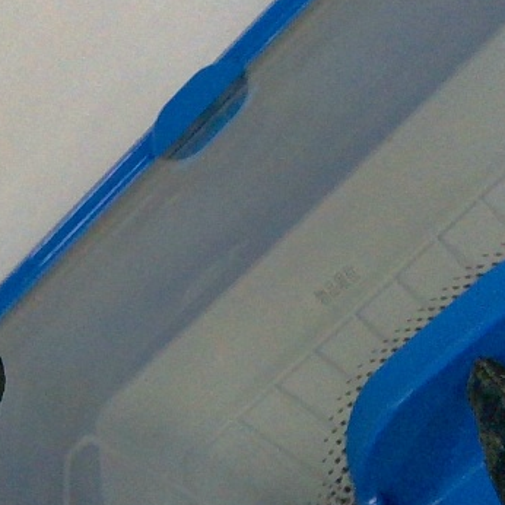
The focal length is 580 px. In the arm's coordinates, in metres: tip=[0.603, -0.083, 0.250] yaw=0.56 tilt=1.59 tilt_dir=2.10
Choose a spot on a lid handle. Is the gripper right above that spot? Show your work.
Lid handle: at (431, 387)
Where the gripper would land: (330, 454)
Error right in the picture ≈ 0.024 m
Error up in the picture ≈ -0.005 m, after correcting for the viewing angle (in raw pixels, the point is above the landing spot)
Picture right, in the arm's axes = (cos(yaw), sin(yaw)) = (cos(0.56), sin(0.56)) = (0.847, 0.531)
Picture up, in the arm's axes = (-sin(yaw), cos(yaw)) = (-0.531, 0.847)
Move = error right * picture right + error up * picture up = 0.024 * (0.847, 0.531) + (-0.005) * (-0.531, 0.847) = (0.023, 0.009) m
New position = tip + move = (0.603, -0.083) + (0.023, 0.009) = (0.626, -0.074) m
Length of the move = sqrt(0.023^2 + 0.009^2) = 0.025 m
Lined up (within 0.02 m)? 0.025 >= 0.02, so no
